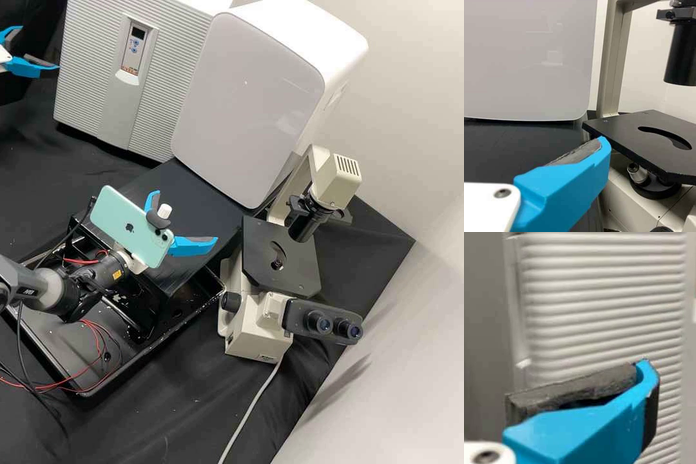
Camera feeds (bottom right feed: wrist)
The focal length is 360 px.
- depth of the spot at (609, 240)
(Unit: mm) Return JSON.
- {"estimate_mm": 227}
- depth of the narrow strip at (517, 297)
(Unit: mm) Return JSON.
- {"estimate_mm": 231}
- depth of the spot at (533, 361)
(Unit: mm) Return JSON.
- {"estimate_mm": 229}
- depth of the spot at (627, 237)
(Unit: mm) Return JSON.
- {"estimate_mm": 233}
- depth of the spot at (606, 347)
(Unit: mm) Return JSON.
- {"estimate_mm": 242}
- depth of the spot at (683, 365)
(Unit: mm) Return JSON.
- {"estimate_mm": 283}
